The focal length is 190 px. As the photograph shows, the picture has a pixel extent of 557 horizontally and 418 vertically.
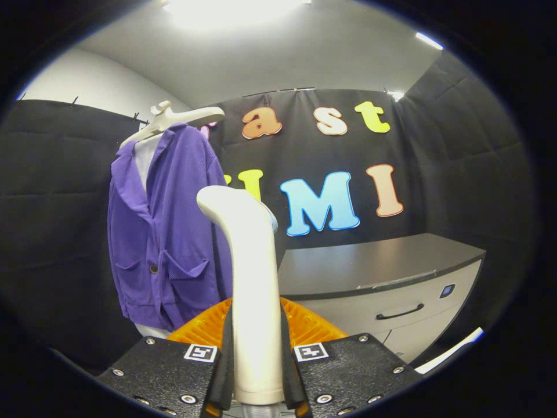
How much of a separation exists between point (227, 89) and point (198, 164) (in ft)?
10.139

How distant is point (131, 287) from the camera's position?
13.68 inches

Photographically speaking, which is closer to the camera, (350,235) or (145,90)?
(350,235)

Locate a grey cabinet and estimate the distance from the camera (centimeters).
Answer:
[377,273], 36.2 centimeters

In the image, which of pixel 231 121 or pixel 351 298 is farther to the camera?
pixel 231 121

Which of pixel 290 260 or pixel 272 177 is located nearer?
pixel 290 260

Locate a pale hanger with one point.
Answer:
[168, 119]

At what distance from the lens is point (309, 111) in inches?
39.07

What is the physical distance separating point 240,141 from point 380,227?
3.022 feet

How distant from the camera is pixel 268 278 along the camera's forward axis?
0.372ft

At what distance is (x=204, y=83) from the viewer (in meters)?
2.213

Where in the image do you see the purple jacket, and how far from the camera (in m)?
[168, 232], 0.346 m

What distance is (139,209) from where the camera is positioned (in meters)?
0.345

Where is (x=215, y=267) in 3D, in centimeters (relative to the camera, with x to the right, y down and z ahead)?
(-12.8, 14.0, 36.1)

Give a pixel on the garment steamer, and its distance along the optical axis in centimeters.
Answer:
(249, 278), 11.0 centimeters

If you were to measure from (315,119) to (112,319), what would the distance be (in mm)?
1752

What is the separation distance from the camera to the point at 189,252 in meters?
0.347

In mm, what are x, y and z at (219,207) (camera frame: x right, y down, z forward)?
(-48, -2, 148)

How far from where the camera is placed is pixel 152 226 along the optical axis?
0.343m

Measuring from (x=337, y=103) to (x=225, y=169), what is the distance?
0.837 metres

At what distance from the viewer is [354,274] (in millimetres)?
378
